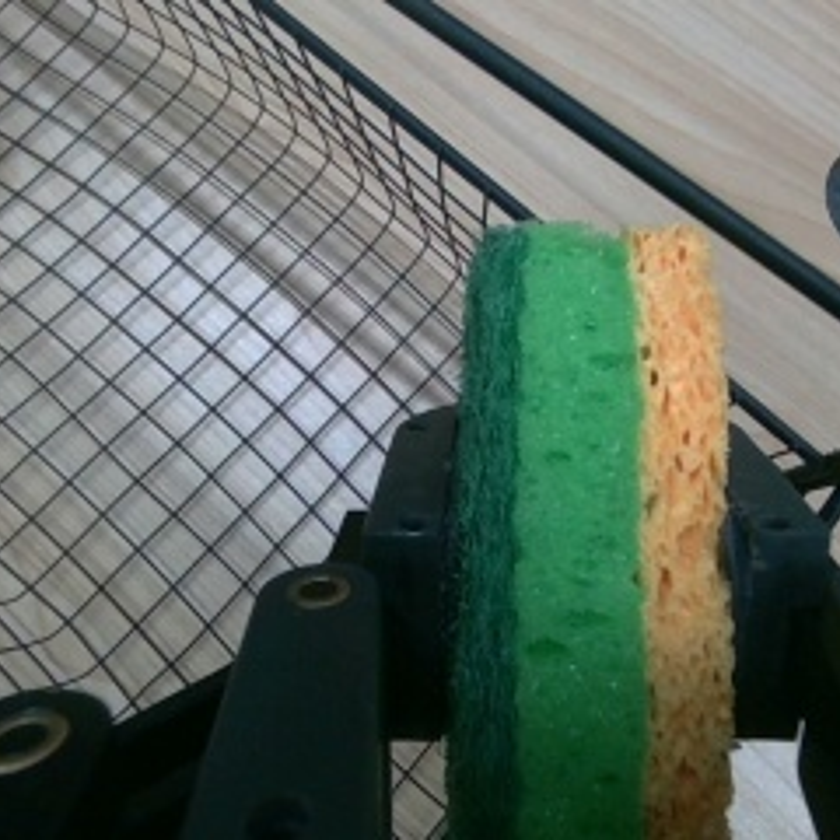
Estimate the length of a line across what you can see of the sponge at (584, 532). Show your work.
True size ≈ 2.6 cm
Edge pixels: (456, 532), (715, 532)
Apparent size = 715 − 456 = 259 px
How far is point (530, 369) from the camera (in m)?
0.076
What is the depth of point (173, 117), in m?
0.232
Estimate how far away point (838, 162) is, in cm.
25.0
